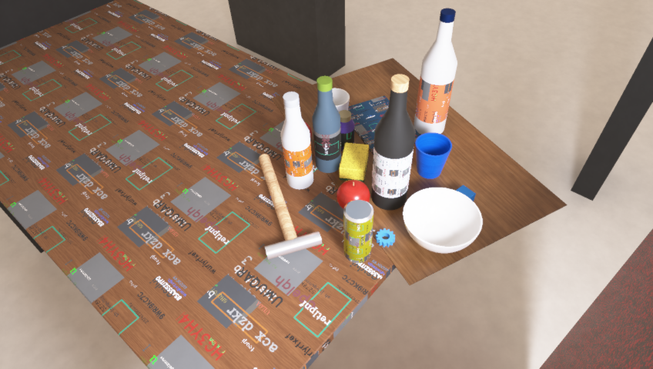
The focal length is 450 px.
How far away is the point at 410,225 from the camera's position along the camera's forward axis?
89.7cm

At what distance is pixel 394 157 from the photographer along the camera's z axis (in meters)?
0.84

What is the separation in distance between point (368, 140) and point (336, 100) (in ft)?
0.42

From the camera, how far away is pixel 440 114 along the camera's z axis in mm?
1065

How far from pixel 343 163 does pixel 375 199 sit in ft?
0.37

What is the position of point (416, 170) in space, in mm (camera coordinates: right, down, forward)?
(205, -33, 1033)

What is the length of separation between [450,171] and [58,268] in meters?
1.71

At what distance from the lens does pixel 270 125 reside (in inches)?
45.82

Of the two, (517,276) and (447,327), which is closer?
(447,327)

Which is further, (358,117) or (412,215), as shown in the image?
(358,117)

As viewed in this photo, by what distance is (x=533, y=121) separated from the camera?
2.44m

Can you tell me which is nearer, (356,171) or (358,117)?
(356,171)

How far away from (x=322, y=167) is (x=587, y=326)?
0.64 metres

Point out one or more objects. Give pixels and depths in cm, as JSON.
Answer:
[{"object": "bowl", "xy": [442, 220], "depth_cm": 92.6}, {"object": "bottle", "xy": [296, 144], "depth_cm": 91.1}, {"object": "sponge", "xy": [353, 161], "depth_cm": 100.4}]

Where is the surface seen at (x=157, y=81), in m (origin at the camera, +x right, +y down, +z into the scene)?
(-0.495, -0.303, 1.322)

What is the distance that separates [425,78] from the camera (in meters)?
1.01

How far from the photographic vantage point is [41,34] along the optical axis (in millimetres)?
1537

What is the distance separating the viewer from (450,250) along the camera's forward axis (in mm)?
822
